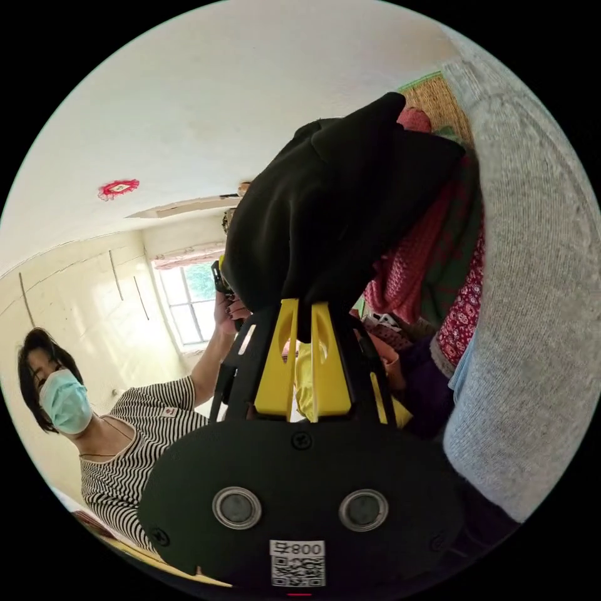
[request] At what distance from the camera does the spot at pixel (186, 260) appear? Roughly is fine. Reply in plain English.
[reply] The spot at pixel (186, 260) sits 3.0 m from the camera.
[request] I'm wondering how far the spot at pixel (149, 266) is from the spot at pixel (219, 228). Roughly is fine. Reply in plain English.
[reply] The segment joining the spot at pixel (219, 228) and the spot at pixel (149, 266) has a length of 1.7 m.
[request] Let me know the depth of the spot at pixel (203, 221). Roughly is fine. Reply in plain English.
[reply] The distance from the camera to the spot at pixel (203, 221) is 2.8 m.
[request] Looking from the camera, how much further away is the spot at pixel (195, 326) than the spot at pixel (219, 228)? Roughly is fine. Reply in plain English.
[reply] The spot at pixel (195, 326) is more remote from the camera than the spot at pixel (219, 228) by 0.8 m.
